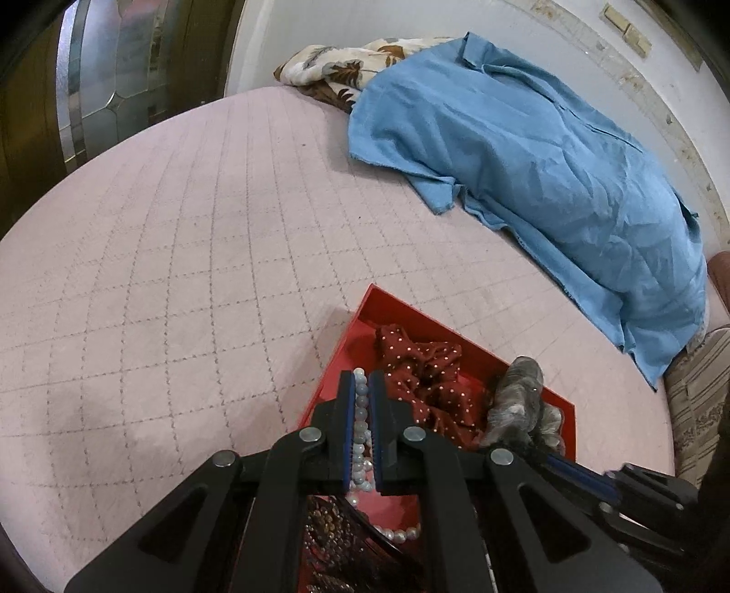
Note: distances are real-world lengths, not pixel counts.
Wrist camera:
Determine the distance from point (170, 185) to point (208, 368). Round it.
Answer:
Best guess: 21 centimeters.
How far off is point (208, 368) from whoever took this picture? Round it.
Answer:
That's 15 centimeters.
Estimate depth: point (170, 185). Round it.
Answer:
Maybe 23 centimeters.
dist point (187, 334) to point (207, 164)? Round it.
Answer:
23 centimeters
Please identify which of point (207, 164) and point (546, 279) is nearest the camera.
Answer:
It's point (207, 164).
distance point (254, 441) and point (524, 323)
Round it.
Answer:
Roughly 31 centimeters.
